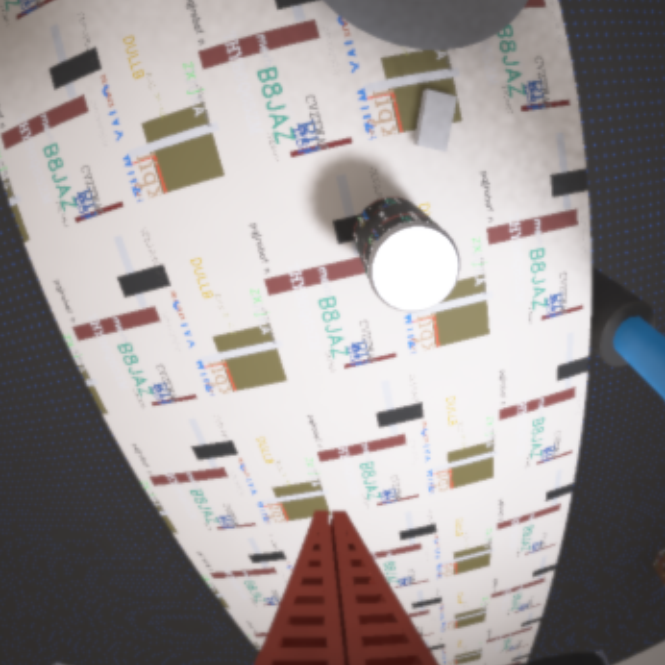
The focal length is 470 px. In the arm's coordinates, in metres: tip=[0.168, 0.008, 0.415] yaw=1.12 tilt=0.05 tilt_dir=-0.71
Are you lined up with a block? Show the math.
Block: pixel (435, 120)
Going straight down, the gripper lands at: (312, 232)
Gap right in the image ≈ 0.107 m
Gap up in the image ≈ 0.116 m
Image right, in the arm's axes = (cos(yaw), sin(yaw)) = (cos(1.12), sin(1.12)) = (0.436, 0.900)
Image up, in the arm's axes = (-sin(yaw), cos(yaw)) = (-0.900, 0.436)
Move = gap right × image right + gap up × image up = 0.107 × (0.436, 0.900) + 0.116 × (-0.900, 0.436) = (-0.058, 0.147) m
New position = tip + move = (0.168, 0.008) + (-0.058, 0.147) = (0.110, 0.155) m
Distance to move = √((-0.058)² + 0.147²) = 0.158 m
Lined up (within 0.02 m)? 0.158 ≥ 0.02, so no
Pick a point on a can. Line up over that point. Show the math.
Can: pixel (406, 254)
Going straight down, the gripper lands at: (312, 232)
Gap right in the image ≈ 0.068 m
Gap up in the image ≈ 0.015 m, ignoring height (the point only appears below the landing spot because of the viewpoint)
Image right, in the arm's axes = (cos(yaw), sin(yaw)) = (cos(1.12), sin(1.12)) = (0.436, 0.900)
Image up, in the arm's axes = (-sin(yaw), cos(yaw)) = (-0.900, 0.436)
Move = gap right × image right + gap up × image up = 0.068 × (0.436, 0.900) + 0.015 × (-0.900, 0.436) = (0.016, 0.068) m
New position = tip + move = (0.168, 0.008) + (0.016, 0.068) = (0.184, 0.076) m
Distance to move = √(0.016² + 0.068²) = 0.070 m
Already lined up (within 0.02 m)? 0.070 ≥ 0.02, so no
